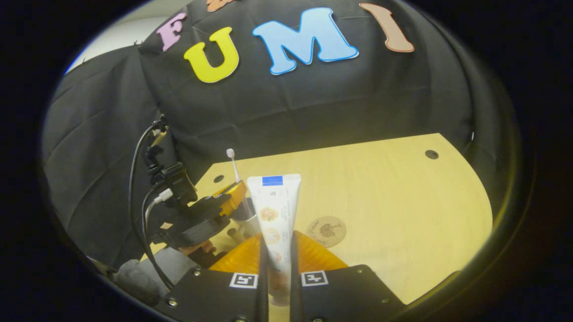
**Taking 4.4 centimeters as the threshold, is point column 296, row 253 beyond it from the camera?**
Yes.

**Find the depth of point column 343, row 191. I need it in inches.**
About 15.3 inches from the camera.

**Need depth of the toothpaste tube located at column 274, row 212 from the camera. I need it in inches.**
Roughly 4.0 inches.

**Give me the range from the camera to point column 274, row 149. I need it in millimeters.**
Roughly 747 millimeters.

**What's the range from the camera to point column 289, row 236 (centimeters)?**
I'd say 10.7 centimeters.

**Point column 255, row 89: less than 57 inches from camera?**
Yes.

